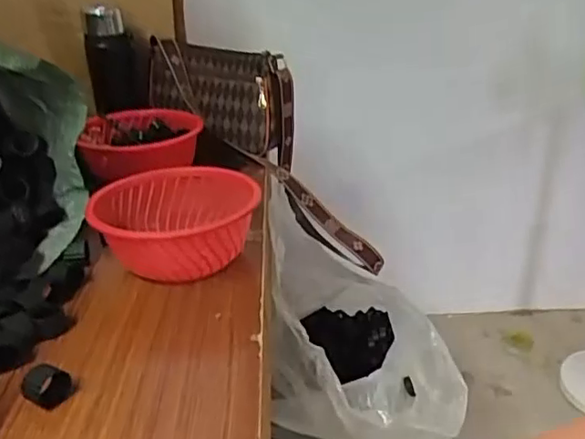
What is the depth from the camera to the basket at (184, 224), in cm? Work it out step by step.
Opposite edges: (85, 215), (262, 195)
True size across the view ≈ 20.6 cm
Size in pixels = √((262 − 85)² + (215 − 195)²) = 178 px
Focal length ≈ 610 px
Distance = focal length × true size / size in pixels = 610 × 20.6 / 178 = 70.6 cm
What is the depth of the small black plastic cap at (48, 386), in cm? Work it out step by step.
Opposite edges: (25, 373), (68, 398)
True size across the view ≈ 4.0 cm
Size in pixels = √((68 − 25)² + (398 − 373)²) = 50 px
Distance = focal length × true size / size in pixels = 610 × 4.0 / 50 = 48.8 cm
